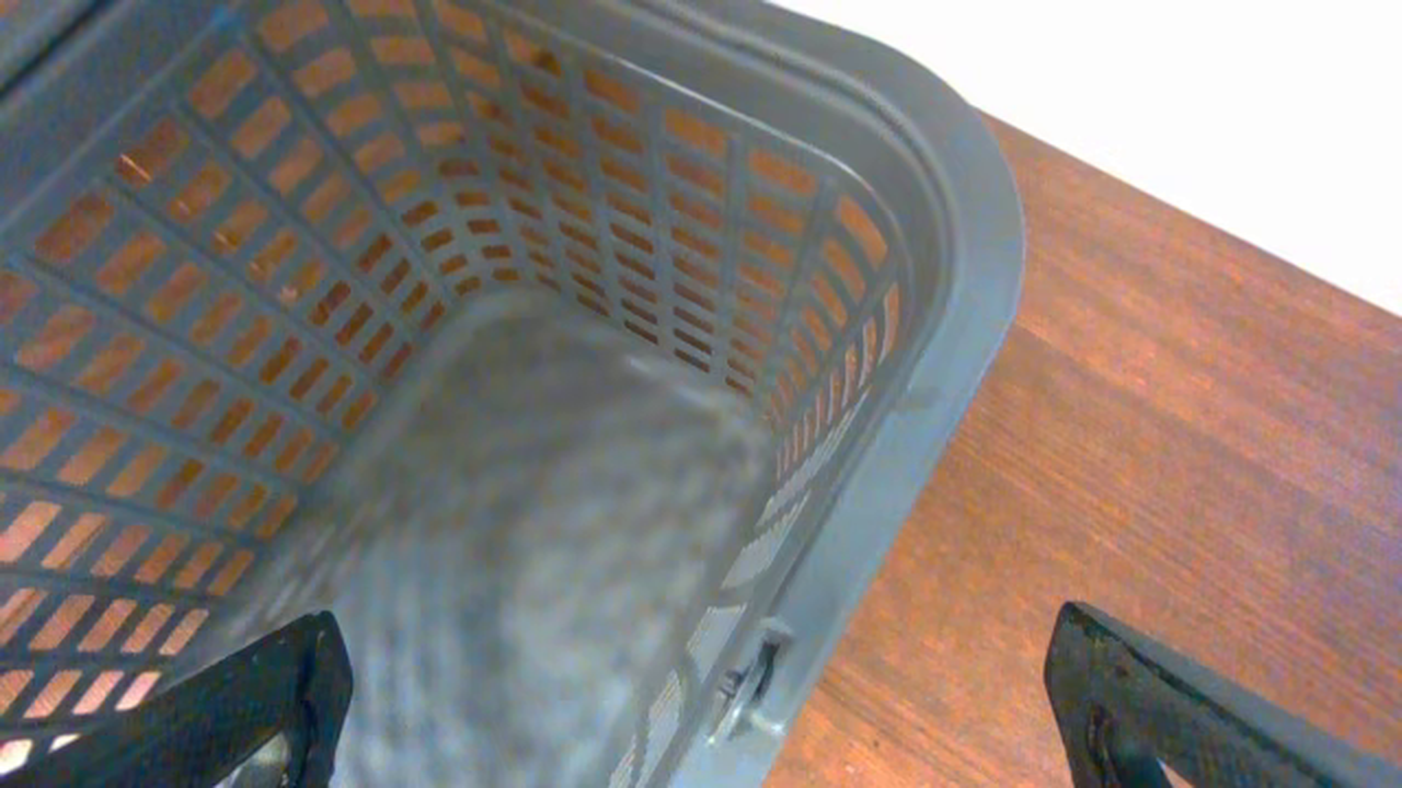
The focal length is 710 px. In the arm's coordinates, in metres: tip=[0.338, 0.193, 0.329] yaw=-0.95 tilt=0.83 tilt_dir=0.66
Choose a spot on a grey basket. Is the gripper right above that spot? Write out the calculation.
Grey basket: pixel (309, 171)
Where the gripper would land: (709, 656)
Error right in the picture ~ -0.185 m
Error up in the picture ~ 0.205 m
Picture right, in the arm's axes = (cos(yaw), sin(yaw)) = (cos(-0.95), sin(-0.95)) = (0.582, -0.813)
Picture up, in the arm's axes = (-sin(yaw), cos(yaw)) = (0.813, 0.582)
Move = error right * picture right + error up * picture up = -0.185 * (0.582, -0.813) + 0.205 * (0.813, 0.582) = (0.059, 0.270) m
Target = tip + move = (0.338, 0.193) + (0.059, 0.270) = (0.397, 0.463) m
Length of the move = sqrt(0.059**2 + 0.270**2) = 0.276 m
Lined up (within 0.02 m)? 0.276 >= 0.02, so no
